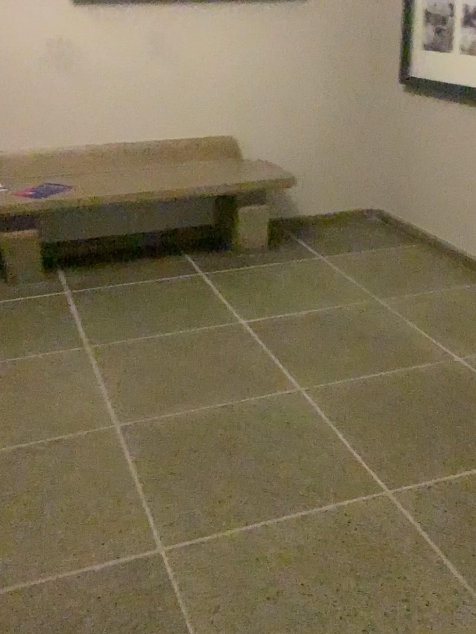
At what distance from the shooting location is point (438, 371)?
3.04m

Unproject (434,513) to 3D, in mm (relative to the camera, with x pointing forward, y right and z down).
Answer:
(2225, 568, 569)

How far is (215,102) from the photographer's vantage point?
4427 millimetres

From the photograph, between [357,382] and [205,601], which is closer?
[205,601]

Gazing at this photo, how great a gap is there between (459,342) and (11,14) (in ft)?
9.01

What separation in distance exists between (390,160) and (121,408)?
2.73 m

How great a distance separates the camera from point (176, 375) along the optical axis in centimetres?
308

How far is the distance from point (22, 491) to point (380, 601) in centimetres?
112

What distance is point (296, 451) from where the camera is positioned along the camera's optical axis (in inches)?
101

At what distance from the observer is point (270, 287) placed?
12.9 ft

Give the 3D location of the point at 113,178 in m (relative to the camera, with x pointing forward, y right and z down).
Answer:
(4.11, -0.66, -0.73)

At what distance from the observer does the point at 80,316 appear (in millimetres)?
3647

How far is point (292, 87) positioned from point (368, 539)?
311 cm

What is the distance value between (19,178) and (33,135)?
26cm

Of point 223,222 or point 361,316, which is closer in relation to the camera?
point 361,316

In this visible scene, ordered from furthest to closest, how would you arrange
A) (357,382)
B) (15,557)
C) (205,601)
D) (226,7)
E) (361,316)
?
(226,7) > (361,316) > (357,382) > (15,557) > (205,601)

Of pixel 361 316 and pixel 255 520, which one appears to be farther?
pixel 361 316

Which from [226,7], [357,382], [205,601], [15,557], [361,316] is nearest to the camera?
[205,601]

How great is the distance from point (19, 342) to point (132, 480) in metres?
1.22

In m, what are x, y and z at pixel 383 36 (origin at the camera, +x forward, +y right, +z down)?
(4.54, 0.87, -1.68)

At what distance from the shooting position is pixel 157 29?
4.18 m

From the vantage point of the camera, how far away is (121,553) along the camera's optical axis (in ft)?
6.94

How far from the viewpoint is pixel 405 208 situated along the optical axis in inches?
186
